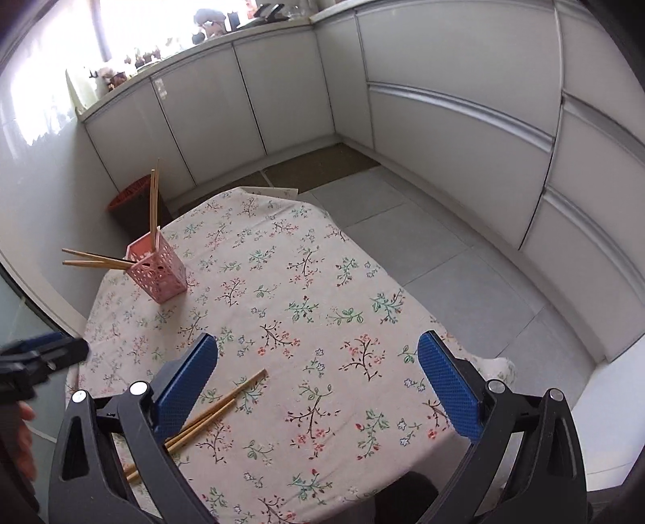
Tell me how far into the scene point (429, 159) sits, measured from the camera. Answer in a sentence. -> I'd estimate 70.7cm.
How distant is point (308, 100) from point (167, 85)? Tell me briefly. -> approx 70.9cm
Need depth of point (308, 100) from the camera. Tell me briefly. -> Depth: 106.9cm.
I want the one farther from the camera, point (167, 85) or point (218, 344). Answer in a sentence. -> Point (167, 85), it's more distant.
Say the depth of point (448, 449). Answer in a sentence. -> That's 18.5cm.
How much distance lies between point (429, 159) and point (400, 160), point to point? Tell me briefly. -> Straight line: 17.1cm.
